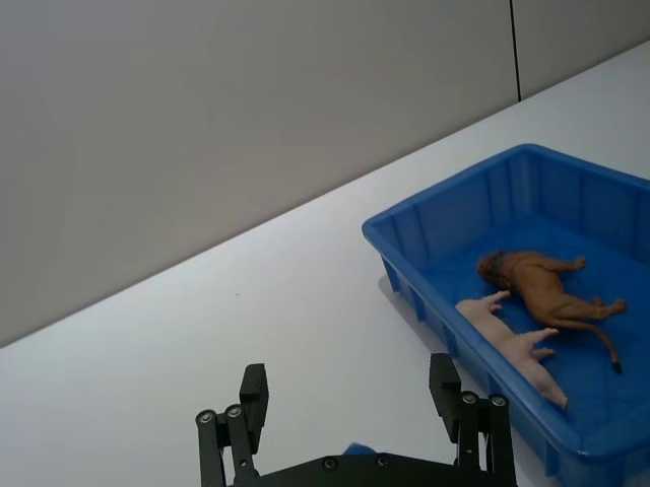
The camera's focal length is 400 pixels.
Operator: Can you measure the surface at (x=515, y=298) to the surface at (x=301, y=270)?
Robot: Roughly 220 millimeters.
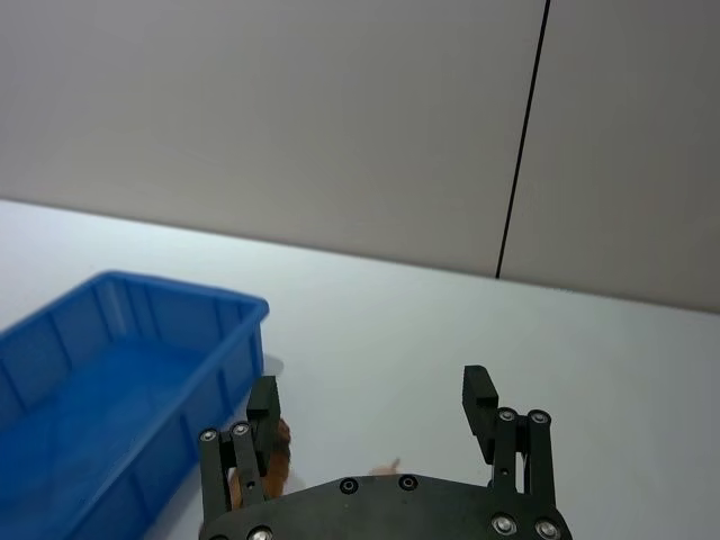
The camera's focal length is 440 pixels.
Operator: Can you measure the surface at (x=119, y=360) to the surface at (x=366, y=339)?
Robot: Roughly 234 millimeters.
